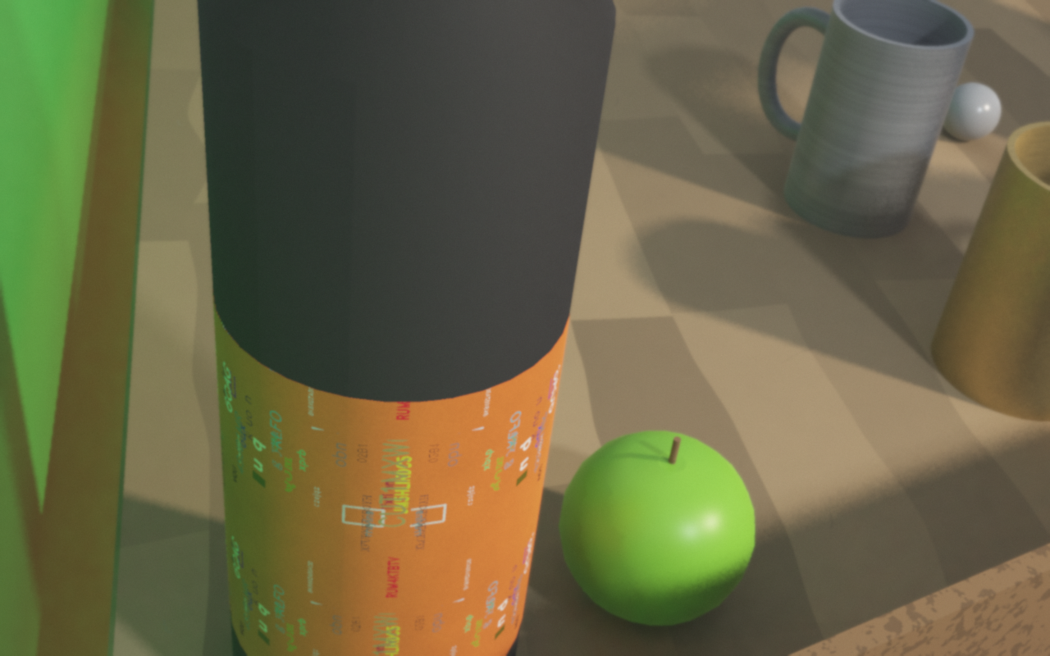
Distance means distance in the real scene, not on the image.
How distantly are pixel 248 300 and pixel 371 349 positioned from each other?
3.1 centimetres

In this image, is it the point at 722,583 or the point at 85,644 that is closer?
the point at 722,583

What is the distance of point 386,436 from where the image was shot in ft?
0.96

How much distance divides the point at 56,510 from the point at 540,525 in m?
0.20

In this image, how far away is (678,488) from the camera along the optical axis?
1.349 ft

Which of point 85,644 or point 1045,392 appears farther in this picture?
point 85,644

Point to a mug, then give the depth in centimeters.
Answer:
[866,109], 61.3 centimeters

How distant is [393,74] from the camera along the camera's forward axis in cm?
23.8

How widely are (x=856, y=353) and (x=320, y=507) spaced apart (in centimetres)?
33.5

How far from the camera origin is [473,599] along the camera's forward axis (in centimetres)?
34.0

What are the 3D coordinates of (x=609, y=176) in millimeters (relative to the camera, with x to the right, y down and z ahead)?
(45, -79, 676)

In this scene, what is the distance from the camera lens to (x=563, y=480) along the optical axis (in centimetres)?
49.4

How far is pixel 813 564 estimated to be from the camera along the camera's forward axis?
473 mm

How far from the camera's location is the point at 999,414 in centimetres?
55.3

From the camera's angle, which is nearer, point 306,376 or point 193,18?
point 306,376

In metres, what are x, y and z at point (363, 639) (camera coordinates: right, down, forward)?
(-0.042, 0.081, 0.336)

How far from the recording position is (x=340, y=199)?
255 mm

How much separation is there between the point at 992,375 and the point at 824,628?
16.0 cm
